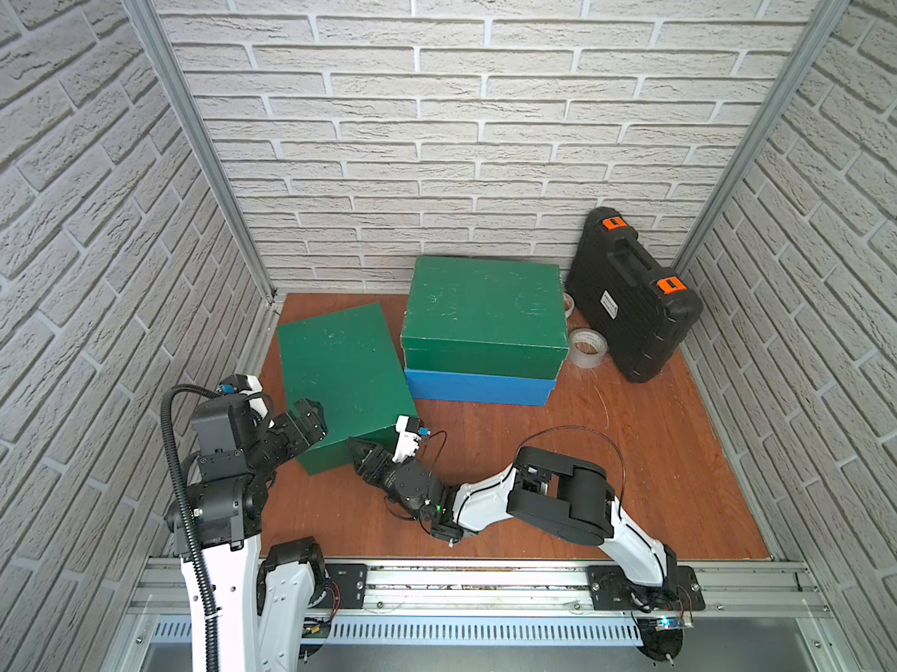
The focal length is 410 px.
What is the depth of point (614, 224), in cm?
99.4
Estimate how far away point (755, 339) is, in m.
0.899
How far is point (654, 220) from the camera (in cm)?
109.0
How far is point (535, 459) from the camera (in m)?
0.563
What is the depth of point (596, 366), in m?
1.074
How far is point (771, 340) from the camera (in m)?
0.858
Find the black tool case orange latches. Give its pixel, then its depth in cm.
(608, 253), 99.3 cm
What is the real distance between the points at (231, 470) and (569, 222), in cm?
95.4
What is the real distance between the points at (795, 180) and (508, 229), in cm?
59.7
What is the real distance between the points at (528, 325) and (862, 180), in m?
0.583
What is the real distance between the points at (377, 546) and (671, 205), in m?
1.052
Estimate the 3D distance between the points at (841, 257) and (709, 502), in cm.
52.0
